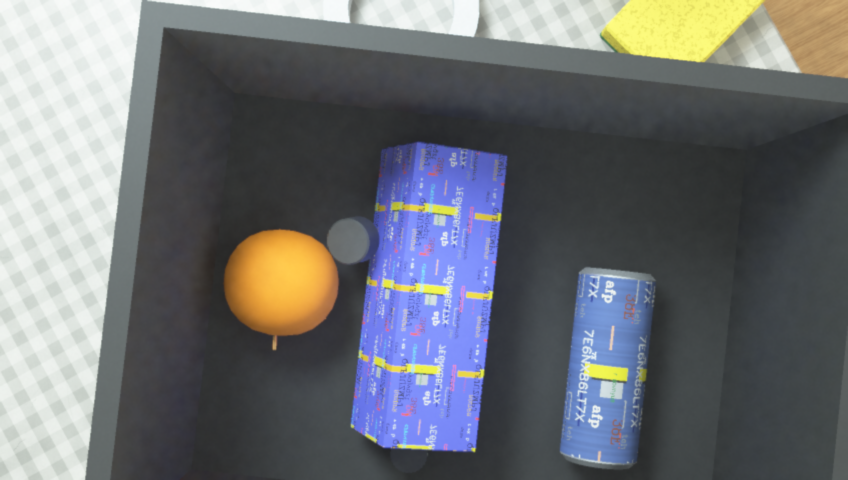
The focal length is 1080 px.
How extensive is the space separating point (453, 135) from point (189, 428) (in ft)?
0.918

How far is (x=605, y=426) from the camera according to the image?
2.388ft

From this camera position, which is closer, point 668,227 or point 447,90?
point 447,90

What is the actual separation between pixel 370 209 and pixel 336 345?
0.101m

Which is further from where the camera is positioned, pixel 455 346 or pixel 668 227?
pixel 668 227

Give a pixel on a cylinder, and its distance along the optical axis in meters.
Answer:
[353, 240], 0.730 meters

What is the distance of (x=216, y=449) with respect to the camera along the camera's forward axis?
78.0cm

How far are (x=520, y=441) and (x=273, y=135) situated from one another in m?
0.284

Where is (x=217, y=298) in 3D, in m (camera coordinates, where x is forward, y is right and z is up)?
(0.782, -0.149, -0.042)

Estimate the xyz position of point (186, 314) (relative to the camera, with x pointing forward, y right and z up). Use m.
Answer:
(0.705, -0.155, -0.049)

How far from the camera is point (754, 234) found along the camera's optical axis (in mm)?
744

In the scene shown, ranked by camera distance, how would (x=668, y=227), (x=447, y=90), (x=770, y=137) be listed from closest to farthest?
1. (x=447, y=90)
2. (x=770, y=137)
3. (x=668, y=227)

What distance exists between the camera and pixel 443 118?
2.578 ft

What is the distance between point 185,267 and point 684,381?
36.2cm

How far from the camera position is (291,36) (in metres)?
0.569

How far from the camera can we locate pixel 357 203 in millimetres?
784

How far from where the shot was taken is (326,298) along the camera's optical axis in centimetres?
72.5

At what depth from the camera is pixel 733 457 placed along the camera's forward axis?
0.735 m
